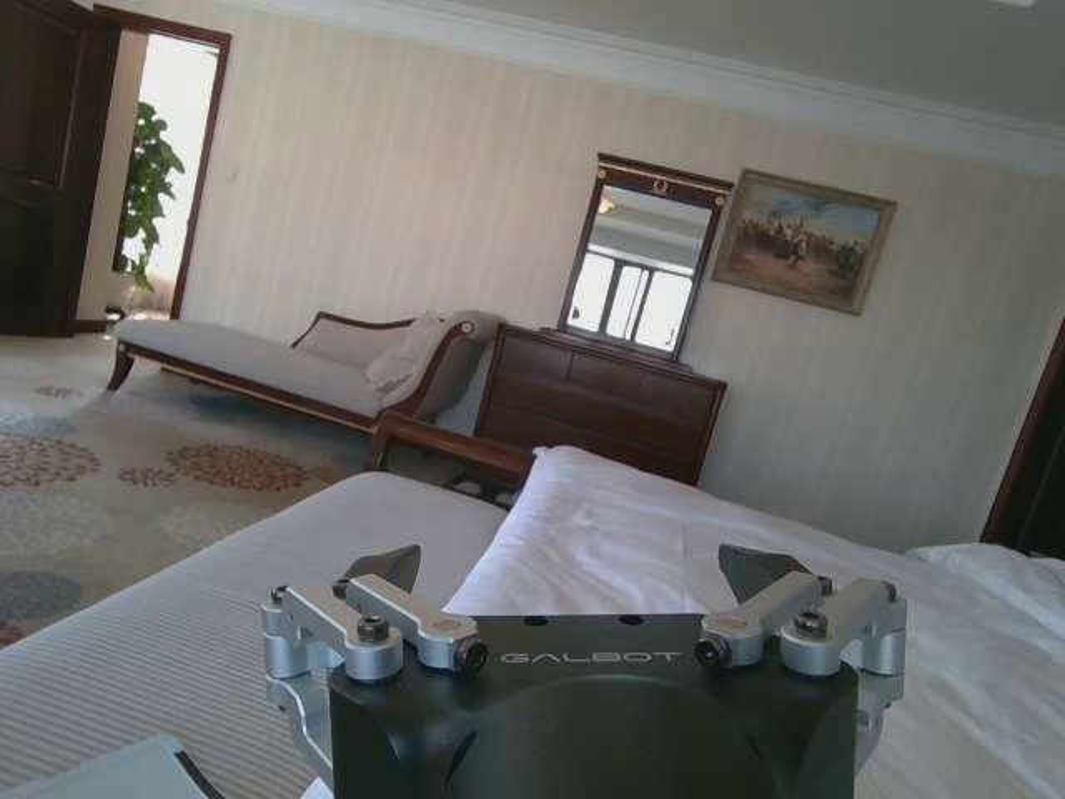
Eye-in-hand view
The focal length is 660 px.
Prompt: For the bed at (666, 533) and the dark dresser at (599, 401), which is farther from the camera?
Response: dark dresser

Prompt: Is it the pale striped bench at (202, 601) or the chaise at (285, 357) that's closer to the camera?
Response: pale striped bench

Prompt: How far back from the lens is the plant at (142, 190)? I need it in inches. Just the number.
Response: 185.7

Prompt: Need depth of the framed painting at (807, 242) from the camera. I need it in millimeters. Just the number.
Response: 3487

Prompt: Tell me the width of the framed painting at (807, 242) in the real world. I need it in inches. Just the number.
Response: 32.1

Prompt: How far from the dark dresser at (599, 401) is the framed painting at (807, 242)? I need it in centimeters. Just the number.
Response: 143.7

